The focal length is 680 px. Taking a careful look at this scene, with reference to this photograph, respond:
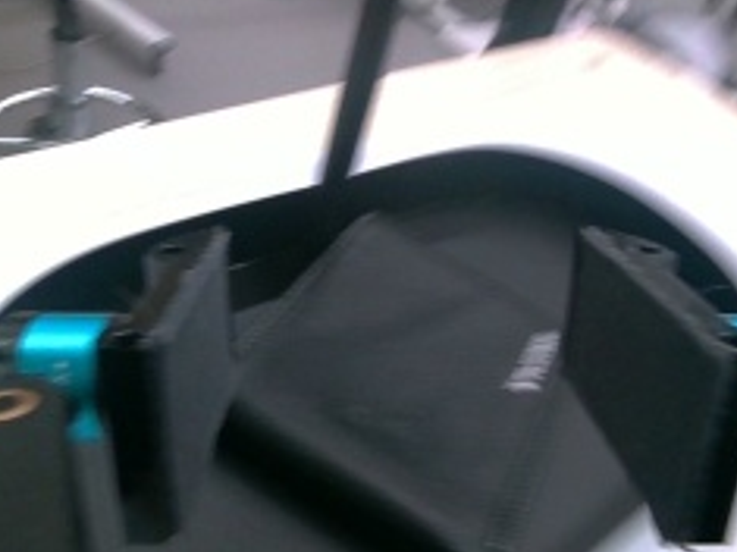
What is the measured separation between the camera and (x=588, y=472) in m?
0.23

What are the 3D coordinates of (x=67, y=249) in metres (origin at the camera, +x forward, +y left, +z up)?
(0.259, 0.117, 0.010)

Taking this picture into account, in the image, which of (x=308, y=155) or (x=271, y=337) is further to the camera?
(x=308, y=155)

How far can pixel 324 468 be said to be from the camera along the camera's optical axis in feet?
0.62

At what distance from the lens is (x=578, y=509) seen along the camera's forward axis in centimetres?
21.6

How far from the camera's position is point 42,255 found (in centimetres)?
24.9

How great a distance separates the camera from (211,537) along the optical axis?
7.26 inches

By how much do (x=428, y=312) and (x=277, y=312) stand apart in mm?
53

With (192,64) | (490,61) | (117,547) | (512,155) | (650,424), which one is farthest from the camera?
(192,64)

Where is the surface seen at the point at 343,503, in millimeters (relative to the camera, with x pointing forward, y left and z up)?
(190, 7, -63)

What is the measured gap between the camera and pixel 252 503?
0.19 m

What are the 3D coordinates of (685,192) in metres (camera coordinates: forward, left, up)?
(0.387, -0.177, 0.047)

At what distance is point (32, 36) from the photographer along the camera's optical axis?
1.58 metres

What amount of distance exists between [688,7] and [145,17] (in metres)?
2.26

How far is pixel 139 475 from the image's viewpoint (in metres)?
0.08

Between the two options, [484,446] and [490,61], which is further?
[490,61]

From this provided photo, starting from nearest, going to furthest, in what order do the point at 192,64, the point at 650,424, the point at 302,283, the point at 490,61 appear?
the point at 650,424 → the point at 302,283 → the point at 490,61 → the point at 192,64

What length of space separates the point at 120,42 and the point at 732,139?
1512 millimetres

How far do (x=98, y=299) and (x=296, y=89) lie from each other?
5.019 ft

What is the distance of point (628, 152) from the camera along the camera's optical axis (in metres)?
0.41

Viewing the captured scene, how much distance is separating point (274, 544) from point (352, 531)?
22mm

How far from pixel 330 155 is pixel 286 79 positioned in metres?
1.53
